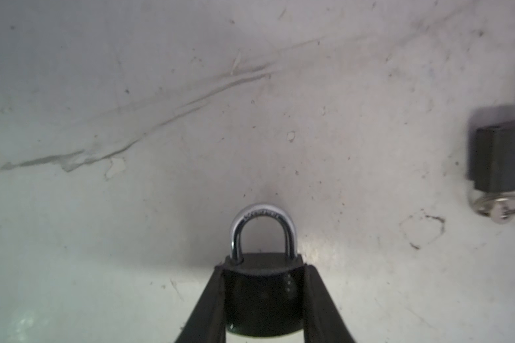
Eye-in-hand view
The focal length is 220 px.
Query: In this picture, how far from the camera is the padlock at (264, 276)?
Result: about 8.2 centimetres
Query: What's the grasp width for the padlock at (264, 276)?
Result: about 3.0 centimetres
